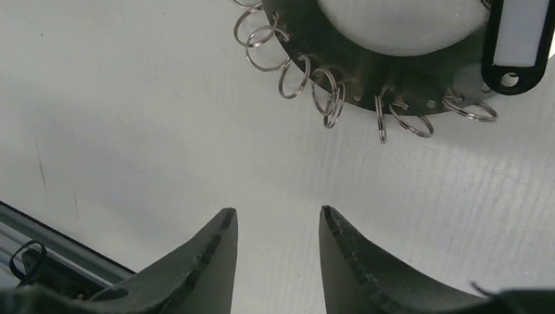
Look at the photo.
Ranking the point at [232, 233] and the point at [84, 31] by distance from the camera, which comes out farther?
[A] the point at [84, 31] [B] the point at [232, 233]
A
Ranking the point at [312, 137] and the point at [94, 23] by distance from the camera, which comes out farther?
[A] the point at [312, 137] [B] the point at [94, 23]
B
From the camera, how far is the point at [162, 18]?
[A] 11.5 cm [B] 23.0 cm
B
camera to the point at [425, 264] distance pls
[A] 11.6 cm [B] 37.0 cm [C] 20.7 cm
C
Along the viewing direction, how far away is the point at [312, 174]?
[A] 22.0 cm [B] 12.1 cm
A
